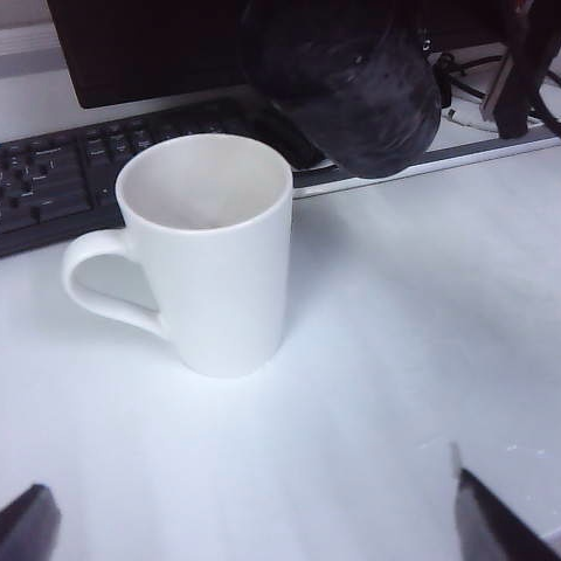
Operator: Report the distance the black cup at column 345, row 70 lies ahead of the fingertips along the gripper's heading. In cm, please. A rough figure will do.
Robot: 18 cm
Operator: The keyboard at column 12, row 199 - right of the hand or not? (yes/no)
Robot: no
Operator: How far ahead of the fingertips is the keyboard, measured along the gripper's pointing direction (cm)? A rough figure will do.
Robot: 32 cm
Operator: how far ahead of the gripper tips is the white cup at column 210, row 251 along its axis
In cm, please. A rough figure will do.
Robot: 15 cm
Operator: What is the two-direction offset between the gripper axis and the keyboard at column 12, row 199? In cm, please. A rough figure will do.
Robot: left 22 cm; down 6 cm
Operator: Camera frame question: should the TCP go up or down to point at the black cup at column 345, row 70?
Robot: up
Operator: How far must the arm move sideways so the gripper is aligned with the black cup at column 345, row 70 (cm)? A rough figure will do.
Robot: right 3 cm
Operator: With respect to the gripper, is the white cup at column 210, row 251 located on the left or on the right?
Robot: left
